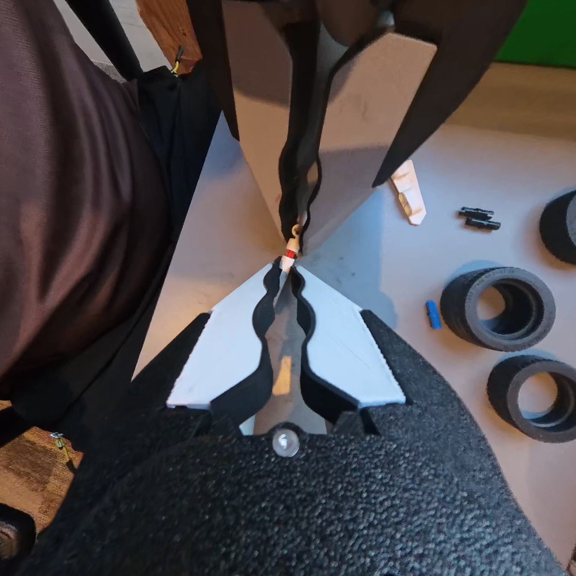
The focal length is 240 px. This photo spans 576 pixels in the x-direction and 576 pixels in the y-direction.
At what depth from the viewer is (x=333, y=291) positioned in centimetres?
10.8

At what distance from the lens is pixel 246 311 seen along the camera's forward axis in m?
0.095

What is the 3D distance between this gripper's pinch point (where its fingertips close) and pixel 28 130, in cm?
18.9

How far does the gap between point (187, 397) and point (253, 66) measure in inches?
4.14

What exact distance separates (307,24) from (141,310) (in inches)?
10.77

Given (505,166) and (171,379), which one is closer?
(171,379)

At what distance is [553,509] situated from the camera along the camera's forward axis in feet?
0.439

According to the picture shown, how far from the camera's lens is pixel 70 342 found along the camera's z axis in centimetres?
23.7

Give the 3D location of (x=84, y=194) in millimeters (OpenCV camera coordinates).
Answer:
(-160, -74, 191)

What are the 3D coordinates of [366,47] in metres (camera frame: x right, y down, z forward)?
(0.022, -0.066, 0.066)

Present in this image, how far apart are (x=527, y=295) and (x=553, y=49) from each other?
136mm

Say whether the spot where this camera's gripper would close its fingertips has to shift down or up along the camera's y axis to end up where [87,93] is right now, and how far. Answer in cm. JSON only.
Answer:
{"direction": "up", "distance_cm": 14.3}

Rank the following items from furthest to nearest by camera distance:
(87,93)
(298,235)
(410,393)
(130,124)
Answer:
(130,124) > (87,93) > (298,235) > (410,393)

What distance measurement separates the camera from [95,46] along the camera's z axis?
0.953 m

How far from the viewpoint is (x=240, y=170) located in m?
0.162

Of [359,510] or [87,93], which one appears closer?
[359,510]

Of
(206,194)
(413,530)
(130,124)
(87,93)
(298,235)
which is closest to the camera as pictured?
(413,530)

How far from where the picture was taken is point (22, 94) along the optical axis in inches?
5.99

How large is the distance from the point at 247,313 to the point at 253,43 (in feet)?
0.290

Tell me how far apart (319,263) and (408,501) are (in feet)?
0.404

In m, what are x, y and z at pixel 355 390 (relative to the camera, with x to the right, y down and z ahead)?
(0.019, 0.028, 0.067)

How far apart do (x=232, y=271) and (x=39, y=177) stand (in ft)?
0.483

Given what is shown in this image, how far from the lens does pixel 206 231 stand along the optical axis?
16.3 cm

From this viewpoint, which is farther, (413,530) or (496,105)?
(496,105)

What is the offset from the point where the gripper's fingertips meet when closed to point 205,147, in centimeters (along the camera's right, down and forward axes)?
(-9.1, -14.1, 11.4)

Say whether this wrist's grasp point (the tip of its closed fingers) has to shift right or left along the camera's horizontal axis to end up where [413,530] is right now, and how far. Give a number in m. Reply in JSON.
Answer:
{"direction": "right", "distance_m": 0.021}

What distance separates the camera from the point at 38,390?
24.6cm
